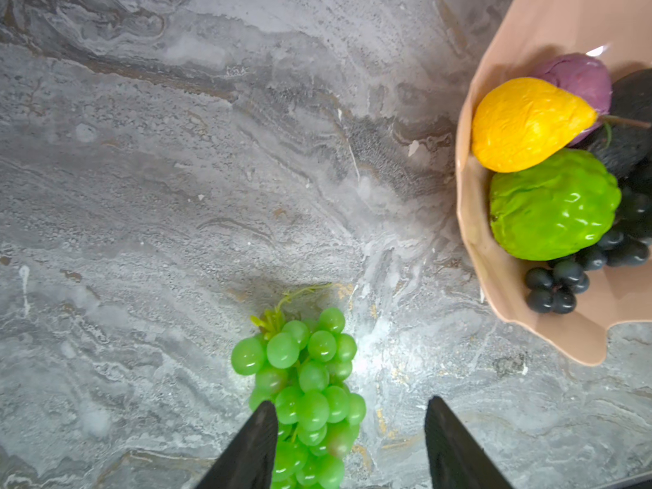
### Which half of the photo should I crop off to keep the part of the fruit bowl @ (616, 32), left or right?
left

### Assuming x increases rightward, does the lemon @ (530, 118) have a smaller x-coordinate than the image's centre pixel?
no

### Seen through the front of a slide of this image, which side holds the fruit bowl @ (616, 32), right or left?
right

